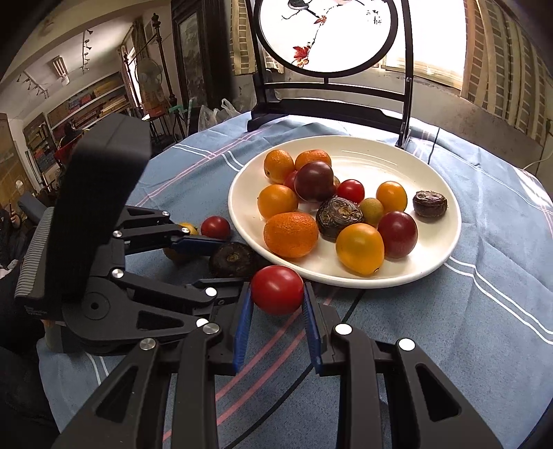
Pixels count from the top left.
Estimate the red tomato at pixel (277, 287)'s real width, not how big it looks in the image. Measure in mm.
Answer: ~28 mm.
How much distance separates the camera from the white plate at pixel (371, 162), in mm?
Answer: ~275 mm.
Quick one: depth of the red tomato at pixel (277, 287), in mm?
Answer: ~108 mm.
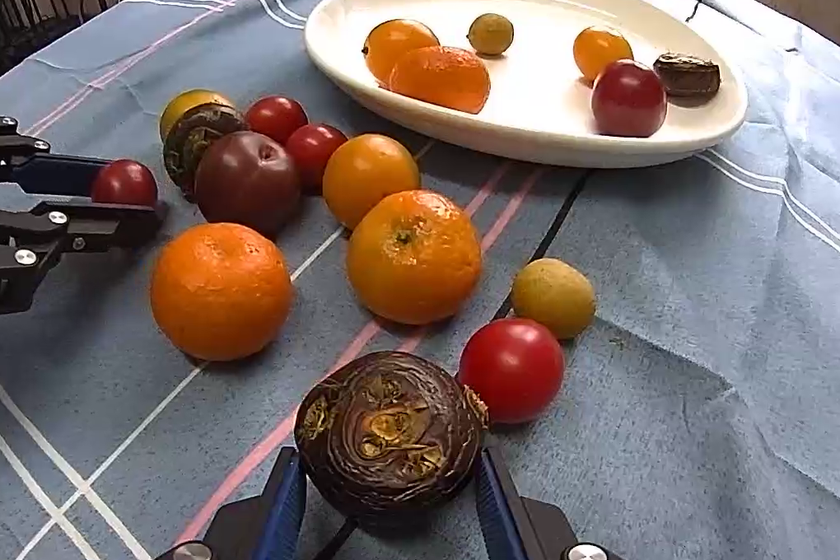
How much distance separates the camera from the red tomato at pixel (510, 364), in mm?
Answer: ~134 mm.
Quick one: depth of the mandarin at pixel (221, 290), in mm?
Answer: ~140 mm.
